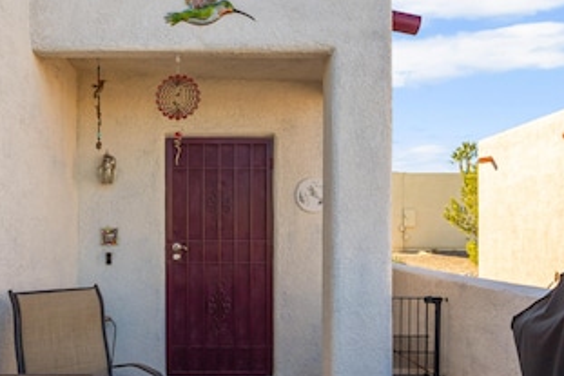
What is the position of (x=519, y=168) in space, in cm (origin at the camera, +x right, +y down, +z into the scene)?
(549, -43, 1308)

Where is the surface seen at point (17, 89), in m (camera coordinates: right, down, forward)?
(-1.93, -0.71, 3.72)

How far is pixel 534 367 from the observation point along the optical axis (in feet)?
9.24

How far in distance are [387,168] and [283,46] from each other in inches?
49.1

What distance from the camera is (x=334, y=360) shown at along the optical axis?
13.5ft

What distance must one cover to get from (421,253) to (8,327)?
18.8 meters

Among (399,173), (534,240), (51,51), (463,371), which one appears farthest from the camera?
(399,173)

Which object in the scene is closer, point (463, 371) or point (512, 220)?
point (463, 371)

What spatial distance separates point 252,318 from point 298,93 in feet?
7.88

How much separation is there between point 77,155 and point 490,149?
11.7 metres

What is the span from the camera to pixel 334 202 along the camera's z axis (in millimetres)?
4174

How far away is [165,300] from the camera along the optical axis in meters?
5.39

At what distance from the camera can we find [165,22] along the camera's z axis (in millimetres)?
4160

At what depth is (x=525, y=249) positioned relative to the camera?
12702mm

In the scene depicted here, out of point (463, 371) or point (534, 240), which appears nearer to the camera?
point (463, 371)

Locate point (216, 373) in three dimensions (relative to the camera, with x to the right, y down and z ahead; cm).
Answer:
(-70, 194, 542)

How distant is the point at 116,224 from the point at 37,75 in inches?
69.6

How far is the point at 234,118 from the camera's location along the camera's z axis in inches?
219

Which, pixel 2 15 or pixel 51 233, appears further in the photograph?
pixel 51 233

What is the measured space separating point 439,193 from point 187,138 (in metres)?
18.4

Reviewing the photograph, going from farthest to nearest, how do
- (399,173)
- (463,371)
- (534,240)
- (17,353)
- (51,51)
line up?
(399,173) → (534,240) → (463,371) → (51,51) → (17,353)

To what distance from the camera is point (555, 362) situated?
2.64 m

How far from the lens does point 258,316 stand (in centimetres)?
551
